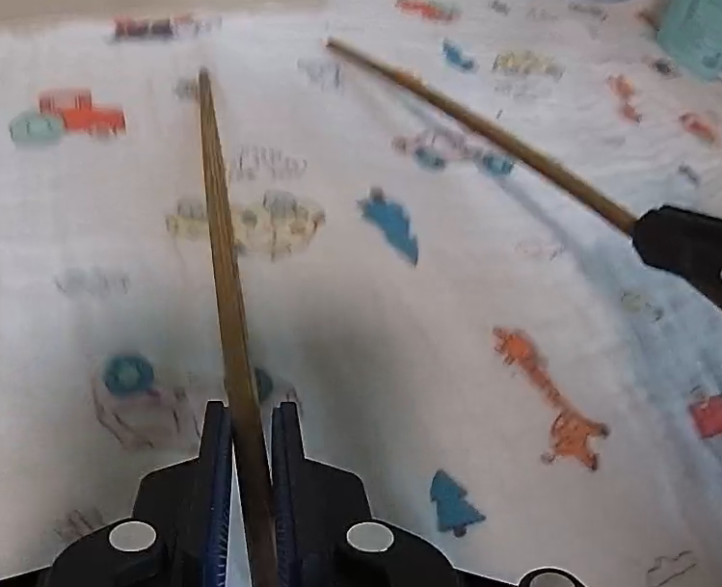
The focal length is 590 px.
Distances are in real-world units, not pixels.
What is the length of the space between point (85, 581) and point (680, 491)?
0.179m

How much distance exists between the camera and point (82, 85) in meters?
0.216

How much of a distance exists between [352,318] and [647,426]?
0.108 meters

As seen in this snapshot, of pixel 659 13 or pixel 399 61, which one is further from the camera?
pixel 659 13

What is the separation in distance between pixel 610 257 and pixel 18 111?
246 mm

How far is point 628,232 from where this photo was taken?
0.618ft

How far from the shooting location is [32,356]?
0.141 m

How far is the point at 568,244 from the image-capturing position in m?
0.229

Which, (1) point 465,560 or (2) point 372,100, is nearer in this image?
(1) point 465,560

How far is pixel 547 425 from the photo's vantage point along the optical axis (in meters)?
0.172

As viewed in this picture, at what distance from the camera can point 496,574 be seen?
139 millimetres

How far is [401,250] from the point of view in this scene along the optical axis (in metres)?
0.200

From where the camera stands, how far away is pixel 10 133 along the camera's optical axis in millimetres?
189

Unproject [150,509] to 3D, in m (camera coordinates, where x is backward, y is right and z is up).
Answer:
(-0.085, -0.032, -0.035)

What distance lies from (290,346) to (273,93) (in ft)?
0.413

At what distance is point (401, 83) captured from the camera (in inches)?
10.54

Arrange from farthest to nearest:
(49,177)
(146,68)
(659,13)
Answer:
(659,13) > (146,68) > (49,177)

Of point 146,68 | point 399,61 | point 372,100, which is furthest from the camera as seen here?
point 399,61

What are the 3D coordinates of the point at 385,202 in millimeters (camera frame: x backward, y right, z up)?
(-213, 9, 32)

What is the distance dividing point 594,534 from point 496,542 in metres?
0.033

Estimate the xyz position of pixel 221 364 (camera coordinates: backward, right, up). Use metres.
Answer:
(-0.156, -0.037, -0.019)

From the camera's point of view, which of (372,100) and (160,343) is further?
(372,100)

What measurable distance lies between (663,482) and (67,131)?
244 millimetres
